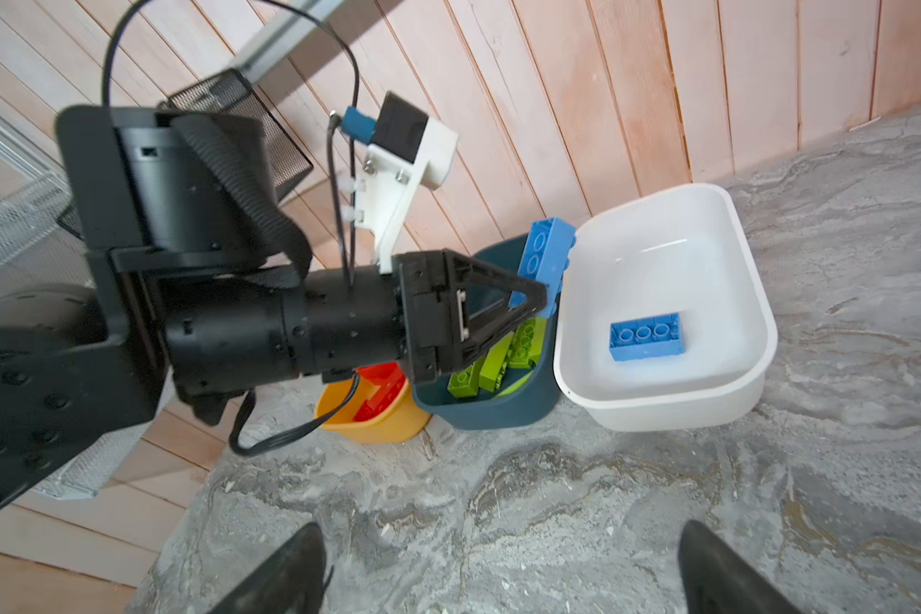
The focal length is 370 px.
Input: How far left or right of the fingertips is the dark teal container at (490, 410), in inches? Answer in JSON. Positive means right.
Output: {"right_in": -0.6}
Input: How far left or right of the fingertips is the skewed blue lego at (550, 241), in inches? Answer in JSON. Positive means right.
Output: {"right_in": 1.2}
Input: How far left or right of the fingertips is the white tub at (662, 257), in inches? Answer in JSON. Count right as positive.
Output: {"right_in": 7.2}
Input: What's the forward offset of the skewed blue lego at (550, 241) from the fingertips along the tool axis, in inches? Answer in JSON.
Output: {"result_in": 7.8}
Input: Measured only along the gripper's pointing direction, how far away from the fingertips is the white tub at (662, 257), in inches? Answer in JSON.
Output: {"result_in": 14.6}
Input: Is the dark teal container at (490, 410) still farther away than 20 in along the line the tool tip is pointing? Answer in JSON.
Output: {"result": false}
